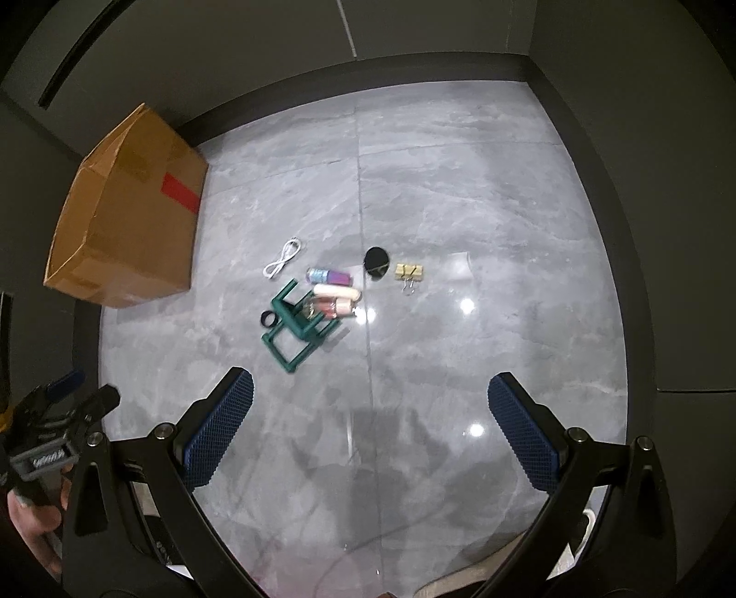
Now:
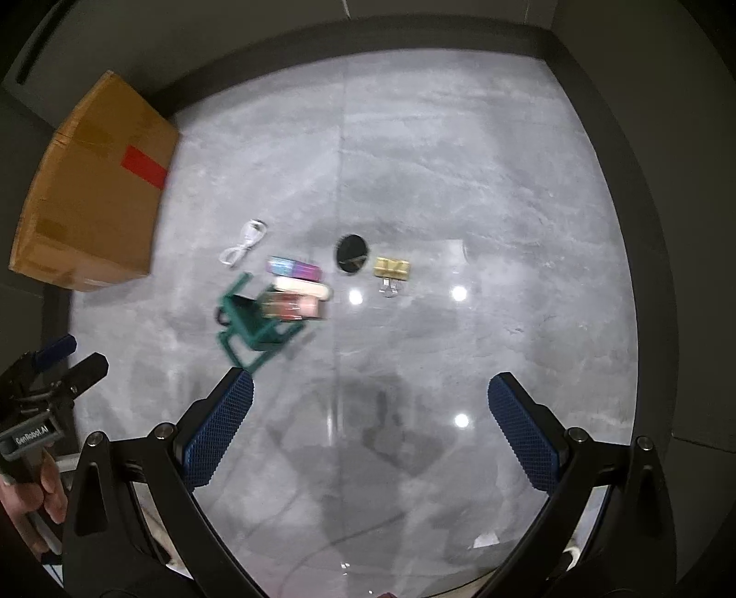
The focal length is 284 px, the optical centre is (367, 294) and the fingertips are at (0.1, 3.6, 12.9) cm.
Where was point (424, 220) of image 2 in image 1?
[432, 232]
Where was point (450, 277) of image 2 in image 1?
[455, 276]
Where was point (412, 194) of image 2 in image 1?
[421, 212]
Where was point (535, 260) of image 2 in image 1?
[524, 258]
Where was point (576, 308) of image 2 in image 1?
[562, 294]
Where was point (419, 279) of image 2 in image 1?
[430, 279]
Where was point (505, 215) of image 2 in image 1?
[497, 223]
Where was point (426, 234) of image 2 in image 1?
[434, 243]
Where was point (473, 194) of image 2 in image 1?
[470, 209]
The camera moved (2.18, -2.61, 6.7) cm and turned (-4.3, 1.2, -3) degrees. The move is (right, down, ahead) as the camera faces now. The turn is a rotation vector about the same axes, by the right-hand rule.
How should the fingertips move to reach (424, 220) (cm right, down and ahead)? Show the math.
In image 1: (432, 232)
Lens distortion: small
Corrected for the turn = (432, 232) rotated by (4.3, -1.2, 3) degrees = (431, 213)
Parallax in x = 431 - 424 = 7 px, too small to triangulate
Estimated depth ~ 30.7 cm
Right of the camera ~ 6.4 cm
Down from the camera ~ -8.3 cm
Offset = (right, down, depth) - fingertips = (6.4, -8.3, 30.7) - (0.1, 3.6, 12.9) = (6.3, -11.9, 17.8) cm
Would closing now pinch that exact spot? no
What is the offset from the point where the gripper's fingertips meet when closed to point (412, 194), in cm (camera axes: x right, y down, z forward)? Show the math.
In image 1: (421, 212)
Lens distortion: small
Corrected for the turn = (421, 212) rotated by (4.3, -1.2, 3) degrees = (421, 192)
Parallax in x = 421 - 412 = 9 px, too small to triangulate
Estimated depth ~ 31.4 cm
Right of the camera ~ 5.3 cm
Down from the camera ~ -11.6 cm
Offset = (right, down, depth) - fingertips = (5.3, -11.6, 31.4) - (0.1, 3.6, 12.9) = (5.2, -15.2, 18.5) cm
Would closing now pinch that exact spot? no
